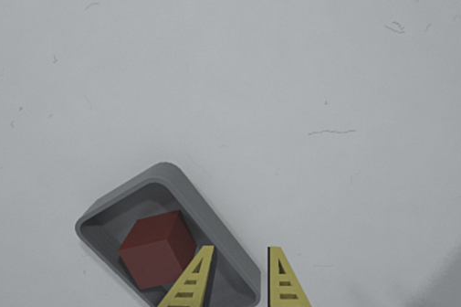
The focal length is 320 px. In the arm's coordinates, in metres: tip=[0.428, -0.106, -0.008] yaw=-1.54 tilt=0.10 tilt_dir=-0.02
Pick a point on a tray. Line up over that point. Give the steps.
Tray: pixel (159, 202)
Spot straight below the gripper: (251, 165)
Error right in the picture ≈ -0.062 m
Error up in the picture ≈ -0.026 m
Picture right, in the arm's axes = (cos(yaw), sin(yaw)) = (cos(-1.54), sin(-1.54)) = (0.031, -1.000)
Picture up, in the arm's axes = (-sin(yaw), cos(yaw)) = (1.000, 0.031)
Move = error right × picture right + error up × picture up = -0.062 × (0.031, -1.000) + (-0.026) × (1.000, 0.031) = (-0.028, 0.061) m
New position = tip + move = (0.428, -0.106) + (-0.028, 0.061) = (0.400, -0.045) m
Length of the move = √((-0.028)² + 0.061²) = 0.067 m
Already lined up (within 0.02 m)? 0.067 ≥ 0.02, so no
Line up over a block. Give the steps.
Block: pixel (158, 248)
Spot straight below the gripper: (251, 165)
Error right in the picture ≈ -0.054 m
Error up in the picture ≈ -0.038 m
Picture right, in the arm's axes = (cos(yaw), sin(yaw)) = (cos(-1.54), sin(-1.54)) = (0.031, -1.000)
Picture up, in the arm's axes = (-sin(yaw), cos(yaw)) = (1.000, 0.031)
Move = error right × picture right + error up × picture up = -0.054 × (0.031, -1.000) + (-0.038) × (1.000, 0.031) = (-0.040, 0.053) m
New position = tip + move = (0.428, -0.106) + (-0.040, 0.053) = (0.388, -0.053) m
Length of the move = √((-0.040)² + 0.053²) = 0.066 m
Already lined up (within 0.02 m)? 0.066 ≥ 0.02, so no
